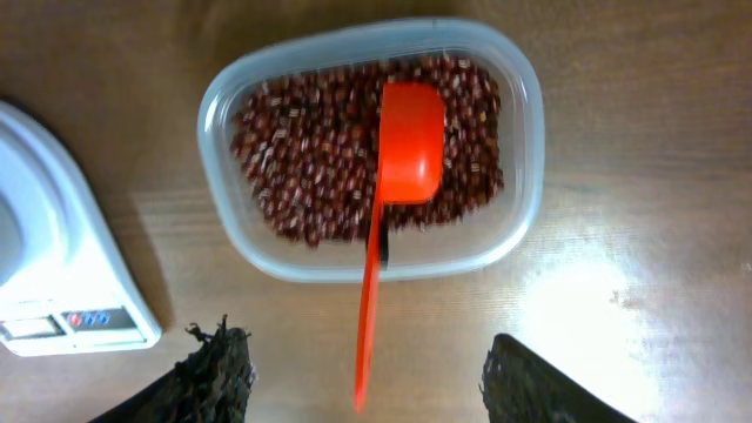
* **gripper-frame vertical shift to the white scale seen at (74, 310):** 13.6 centimetres down
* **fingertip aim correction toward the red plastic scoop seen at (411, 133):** 1.7 centimetres right, then 3.2 centimetres up
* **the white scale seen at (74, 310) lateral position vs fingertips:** 25.0 centimetres left
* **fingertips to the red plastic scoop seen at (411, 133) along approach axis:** 9.7 centimetres
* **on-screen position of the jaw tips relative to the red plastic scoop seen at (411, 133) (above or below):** below
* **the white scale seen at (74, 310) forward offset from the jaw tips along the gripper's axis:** 17.8 centimetres
